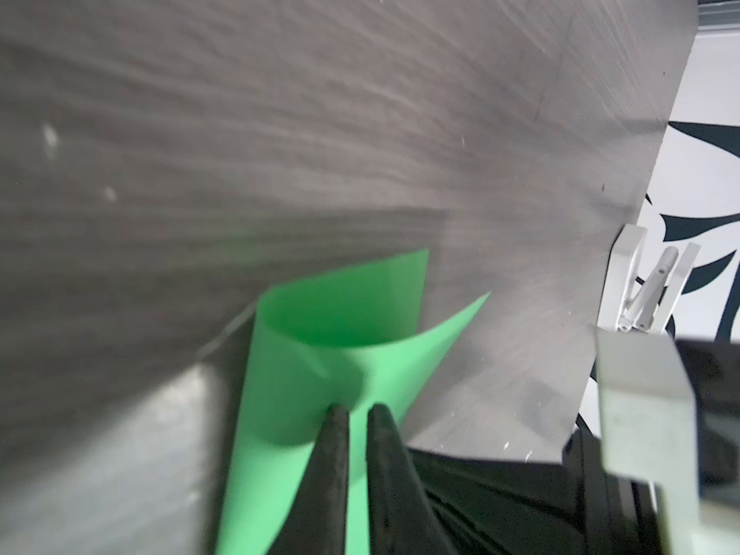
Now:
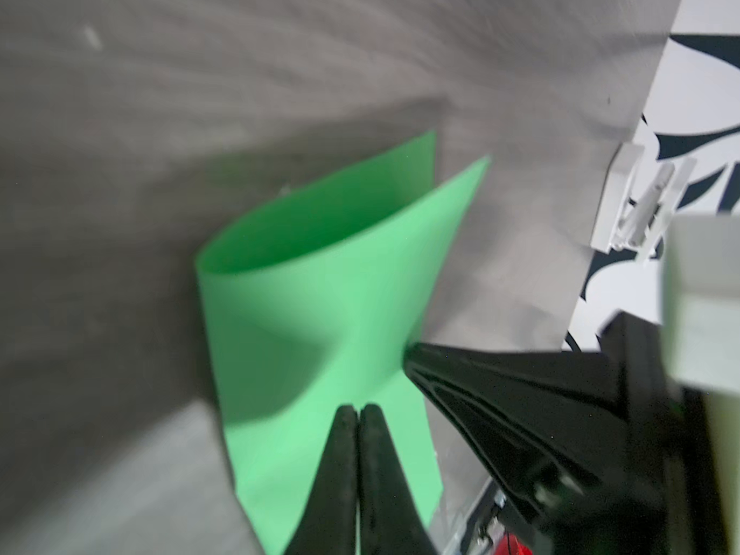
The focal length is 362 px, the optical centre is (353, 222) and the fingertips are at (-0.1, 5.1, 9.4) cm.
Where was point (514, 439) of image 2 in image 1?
[478, 546]
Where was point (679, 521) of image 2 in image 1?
out of view
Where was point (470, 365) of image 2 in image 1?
[440, 469]
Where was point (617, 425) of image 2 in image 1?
[574, 536]
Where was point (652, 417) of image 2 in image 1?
[607, 534]
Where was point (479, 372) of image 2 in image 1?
[449, 477]
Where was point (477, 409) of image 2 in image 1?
[446, 516]
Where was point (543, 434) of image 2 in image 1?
[506, 543]
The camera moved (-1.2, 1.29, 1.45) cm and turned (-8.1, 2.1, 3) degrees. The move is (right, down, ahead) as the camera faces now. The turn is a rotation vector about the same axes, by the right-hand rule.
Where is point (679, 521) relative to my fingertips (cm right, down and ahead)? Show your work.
Same point in image 1: out of view, so can't triangulate
Depth by eye ≈ 10.2 cm
Right of the camera ≈ 9.2 cm
Down from the camera ≈ 8.0 cm
Offset = (right, down, depth) − fingertips = (9.2, 8.0, 10.2) − (-0.1, 5.1, 9.4) = (9.3, 2.9, 0.8) cm
Between the fingers? no
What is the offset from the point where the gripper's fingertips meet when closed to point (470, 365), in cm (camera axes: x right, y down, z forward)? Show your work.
Same point in image 1: (440, 469)
Lens distortion: small
With the camera's turn undone = (440, 469) rotated by (8.1, -2.1, -3) degrees = (430, 395)
Parallax in x = 430 − 470 = -40 px
Pixels from centre = 430 − 353 = 77 px
Depth = (focal length × move right − pixels from centre × move ahead) / parallax = (362 × (-1.2) − 77 × 1.45) / (-40) = (-434.4 − 111.65) / (-40) = -546.05 / (-40) = 13.7 cm
Right of the camera ≈ 4.4 cm
Down from the camera ≈ 5.1 cm
Offset = (right, down, depth) − fingertips = (4.4, 5.1, 13.7) − (-0.1, 5.1, 9.4) = (4.5, 0.0, 4.3) cm
Between the fingers? no
